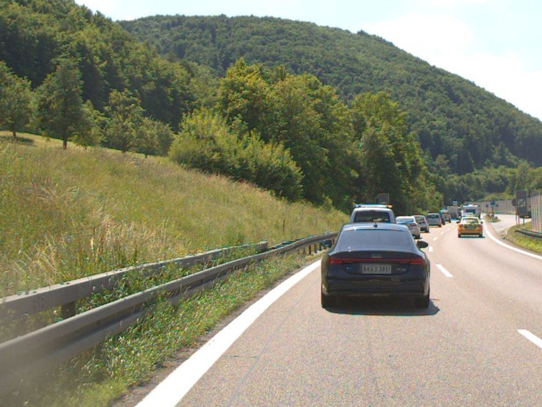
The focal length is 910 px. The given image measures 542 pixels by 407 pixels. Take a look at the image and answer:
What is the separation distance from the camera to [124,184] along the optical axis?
3663 centimetres

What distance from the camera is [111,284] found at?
9.55 meters

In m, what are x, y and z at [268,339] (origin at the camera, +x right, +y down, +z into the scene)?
(-0.03, 1.62, 11.49)

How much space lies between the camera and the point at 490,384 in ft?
27.2

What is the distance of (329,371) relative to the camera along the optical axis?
9178 millimetres

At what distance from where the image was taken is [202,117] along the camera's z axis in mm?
77109

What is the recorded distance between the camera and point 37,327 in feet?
25.9

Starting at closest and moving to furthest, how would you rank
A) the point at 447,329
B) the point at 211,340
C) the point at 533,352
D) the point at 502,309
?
the point at 533,352, the point at 211,340, the point at 447,329, the point at 502,309

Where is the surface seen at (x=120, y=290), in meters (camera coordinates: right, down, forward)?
(-1.55, 0.86, 9.70)

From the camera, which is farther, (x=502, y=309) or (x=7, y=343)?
(x=502, y=309)

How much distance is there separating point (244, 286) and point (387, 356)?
6.77 meters

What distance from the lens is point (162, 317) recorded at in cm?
965

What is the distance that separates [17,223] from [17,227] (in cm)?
24

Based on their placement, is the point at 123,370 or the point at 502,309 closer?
the point at 123,370

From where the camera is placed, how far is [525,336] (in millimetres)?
11746

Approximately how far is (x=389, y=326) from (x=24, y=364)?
7.22 metres

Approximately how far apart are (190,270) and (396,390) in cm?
751

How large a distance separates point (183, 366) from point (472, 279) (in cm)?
1486

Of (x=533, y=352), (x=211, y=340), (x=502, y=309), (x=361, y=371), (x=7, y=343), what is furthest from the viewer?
(x=502, y=309)

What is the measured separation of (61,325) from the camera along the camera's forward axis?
27.1 ft

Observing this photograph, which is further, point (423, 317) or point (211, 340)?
point (423, 317)

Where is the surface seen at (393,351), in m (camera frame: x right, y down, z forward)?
(1.41, 1.62, 10.45)

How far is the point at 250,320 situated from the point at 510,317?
4.02 meters
